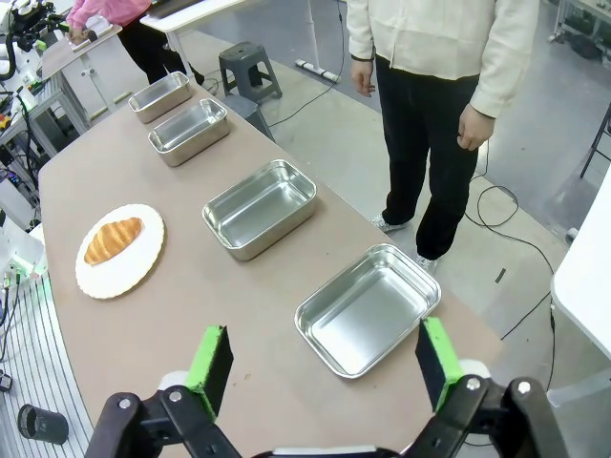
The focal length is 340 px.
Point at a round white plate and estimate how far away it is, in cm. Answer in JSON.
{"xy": [105, 281], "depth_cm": 58.6}
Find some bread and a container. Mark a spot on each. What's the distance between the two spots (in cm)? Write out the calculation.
Bread: at (115, 236), depth ~ 62.2 cm
Container: at (369, 307), depth ~ 49.8 cm
Difference across the image ~ 48.9 cm
Depth difference = 62.2 - 49.8 = 12.4 cm
Straight-line distance = sqrt(difference across the image**2 + depth difference**2) = sqrt(48.9**2 + 12.4**2) = 50.4 cm
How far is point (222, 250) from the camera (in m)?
0.60
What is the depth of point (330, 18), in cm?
320.6
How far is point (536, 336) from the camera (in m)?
1.21
